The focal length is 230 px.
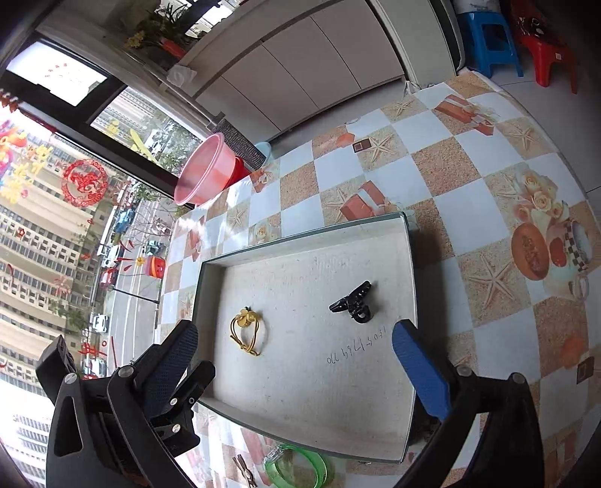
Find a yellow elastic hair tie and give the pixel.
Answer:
[248,332]

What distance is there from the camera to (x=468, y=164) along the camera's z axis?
7.04 inches

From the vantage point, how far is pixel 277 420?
0.695 ft

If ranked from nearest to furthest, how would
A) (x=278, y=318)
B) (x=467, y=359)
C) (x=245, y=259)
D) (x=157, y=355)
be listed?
(x=157, y=355), (x=467, y=359), (x=278, y=318), (x=245, y=259)

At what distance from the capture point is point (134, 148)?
930mm

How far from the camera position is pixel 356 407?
0.567ft

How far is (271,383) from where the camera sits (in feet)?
0.77

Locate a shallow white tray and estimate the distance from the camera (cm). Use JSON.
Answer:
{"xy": [305, 237], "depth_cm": 24.5}

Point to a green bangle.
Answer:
(297, 466)

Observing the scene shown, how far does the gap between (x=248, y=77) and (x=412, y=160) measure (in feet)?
3.90

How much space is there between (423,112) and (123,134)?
53.80 inches

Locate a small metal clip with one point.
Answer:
[244,469]

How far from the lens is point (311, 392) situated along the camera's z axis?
203 millimetres

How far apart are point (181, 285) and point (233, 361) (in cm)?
21.5

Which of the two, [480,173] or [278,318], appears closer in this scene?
[480,173]

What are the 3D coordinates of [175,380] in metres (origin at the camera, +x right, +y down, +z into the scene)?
(-0.050, 0.053, 0.079)

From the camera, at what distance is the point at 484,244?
15.5cm

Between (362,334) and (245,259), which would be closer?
(362,334)

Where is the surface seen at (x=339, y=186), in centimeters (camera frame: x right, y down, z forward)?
(5.7, -8.8, 27.7)

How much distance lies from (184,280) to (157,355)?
37.6 centimetres

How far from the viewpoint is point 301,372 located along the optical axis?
0.22 meters
